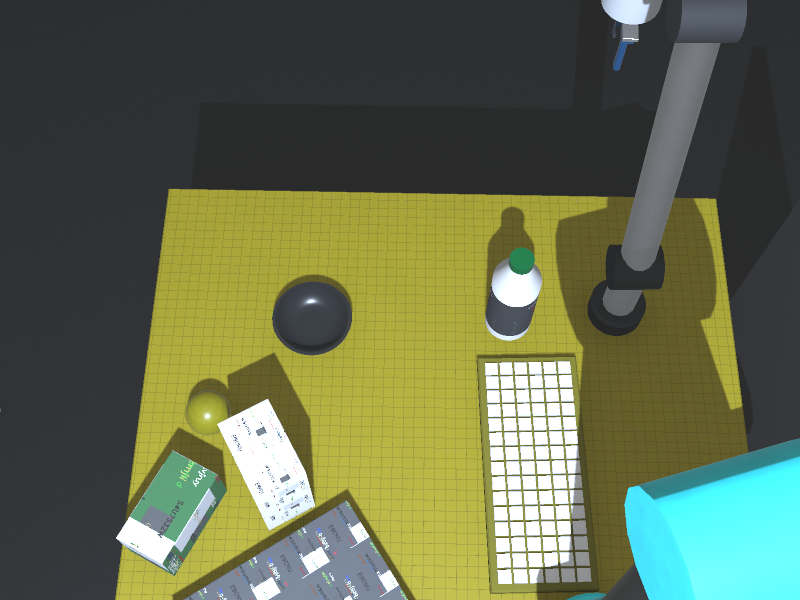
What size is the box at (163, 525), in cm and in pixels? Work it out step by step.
Real size ≈ 12.2 cm
Edge pixels: (144, 558), (200, 466)
Size in pixels = √((200 − 144)² + (558 − 466)²) = 108 px
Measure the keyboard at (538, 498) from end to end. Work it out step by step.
Real size ≈ 29.8 cm
Edge pixels: (531, 357), (544, 592)
Size in pixels = √((544 − 531)² + (592 − 357)²) = 235 px
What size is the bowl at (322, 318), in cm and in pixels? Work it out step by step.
Real size ≈ 10.5 cm
Edge pixels: (272, 318), (351, 318)
Size in pixels = 351 − 272 = 79 px
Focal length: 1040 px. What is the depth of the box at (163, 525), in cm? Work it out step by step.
Distance from the camera = focal length × real size ÷ size in pixels = 1040 × 12.2 ÷ 108 = 117.5 cm
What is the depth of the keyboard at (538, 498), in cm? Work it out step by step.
Distance from the camera = focal length × real size ÷ size in pixels = 1040 × 29.8 ÷ 235 = 131.9 cm
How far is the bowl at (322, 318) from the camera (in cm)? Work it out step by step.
Distance from the camera = focal length × real size ÷ size in pixels = 1040 × 10.5 ÷ 79 = 138.2 cm
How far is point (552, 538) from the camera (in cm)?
126.5
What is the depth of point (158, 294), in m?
1.420
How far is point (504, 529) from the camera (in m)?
1.269
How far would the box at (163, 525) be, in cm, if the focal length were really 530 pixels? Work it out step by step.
Distance from the camera = focal length × real size ÷ size in pixels = 530 × 12.2 ÷ 108 = 59.9 cm
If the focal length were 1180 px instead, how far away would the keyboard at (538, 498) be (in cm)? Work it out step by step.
Distance from the camera = focal length × real size ÷ size in pixels = 1180 × 29.8 ÷ 235 = 149.6 cm
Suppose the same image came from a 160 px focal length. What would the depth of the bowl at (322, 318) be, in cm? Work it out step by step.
Distance from the camera = focal length × real size ÷ size in pixels = 160 × 10.5 ÷ 79 = 21.3 cm
